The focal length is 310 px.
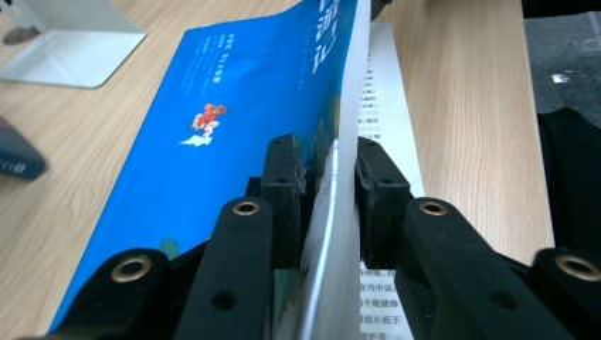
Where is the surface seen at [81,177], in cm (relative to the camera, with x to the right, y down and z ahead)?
(-15.6, 0.5, 21.7)

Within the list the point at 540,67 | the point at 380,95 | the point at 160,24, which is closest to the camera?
the point at 380,95

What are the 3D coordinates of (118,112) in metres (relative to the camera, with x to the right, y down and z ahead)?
(-0.150, -0.048, 0.253)

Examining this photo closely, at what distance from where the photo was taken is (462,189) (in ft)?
0.579

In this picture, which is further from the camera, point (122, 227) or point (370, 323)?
point (122, 227)

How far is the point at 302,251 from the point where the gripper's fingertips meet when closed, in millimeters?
34

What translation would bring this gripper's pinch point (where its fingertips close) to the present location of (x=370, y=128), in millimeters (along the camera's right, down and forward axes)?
(37, -30, 94)

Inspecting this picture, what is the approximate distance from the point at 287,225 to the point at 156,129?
17.9cm

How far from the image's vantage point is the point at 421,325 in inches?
2.62

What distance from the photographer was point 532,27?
1249mm

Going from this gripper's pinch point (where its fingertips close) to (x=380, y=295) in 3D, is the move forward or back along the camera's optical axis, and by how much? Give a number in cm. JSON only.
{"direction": "forward", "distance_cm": 3.6}

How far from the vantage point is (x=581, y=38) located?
1168 mm

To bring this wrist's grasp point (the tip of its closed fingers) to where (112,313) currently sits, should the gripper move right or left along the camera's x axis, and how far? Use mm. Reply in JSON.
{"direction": "left", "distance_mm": 40}

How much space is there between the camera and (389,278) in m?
0.150

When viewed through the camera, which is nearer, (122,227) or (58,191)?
(122,227)

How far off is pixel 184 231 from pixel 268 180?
11.3 centimetres

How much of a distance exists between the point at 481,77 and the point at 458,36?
0.053 metres

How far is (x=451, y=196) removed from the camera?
17.5 cm

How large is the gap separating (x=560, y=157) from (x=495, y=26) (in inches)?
5.04

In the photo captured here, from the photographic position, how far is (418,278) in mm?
70

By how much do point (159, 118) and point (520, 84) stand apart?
0.264 meters

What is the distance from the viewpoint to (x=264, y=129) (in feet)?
0.663

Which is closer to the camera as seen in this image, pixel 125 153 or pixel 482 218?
pixel 482 218

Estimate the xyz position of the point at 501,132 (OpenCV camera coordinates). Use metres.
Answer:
(0.129, -0.024, 0.196)

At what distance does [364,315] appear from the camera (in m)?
0.144

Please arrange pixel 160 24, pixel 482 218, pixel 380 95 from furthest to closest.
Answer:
pixel 160 24 → pixel 380 95 → pixel 482 218

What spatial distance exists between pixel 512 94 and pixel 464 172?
80 mm
